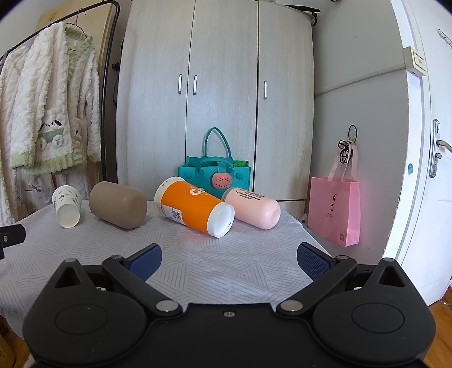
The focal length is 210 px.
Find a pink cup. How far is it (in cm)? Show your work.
Pixel: (253, 207)
Endpoints: (221, 197), (279, 218)
Span in pixels = √((279 - 221)² + (218 - 197)²) = 62 px
True span ≈ 12.3 cm
Depth = focal length × true span / span in pixels = 210 × 12.3 / 62 = 41.7 cm
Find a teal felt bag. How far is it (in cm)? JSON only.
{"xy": [197, 176], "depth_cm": 83.7}
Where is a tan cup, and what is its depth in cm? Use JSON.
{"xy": [119, 204], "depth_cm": 32.8}
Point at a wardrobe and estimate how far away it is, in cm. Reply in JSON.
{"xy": [220, 93], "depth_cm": 94.4}
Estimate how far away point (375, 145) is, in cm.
64.6
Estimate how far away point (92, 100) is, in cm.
75.9
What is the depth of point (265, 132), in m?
1.05
